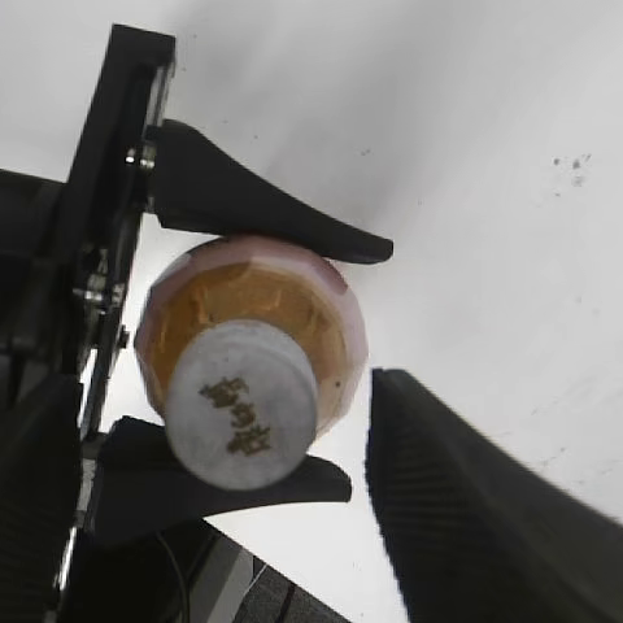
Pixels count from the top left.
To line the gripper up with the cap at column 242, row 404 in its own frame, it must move 8 mm up.
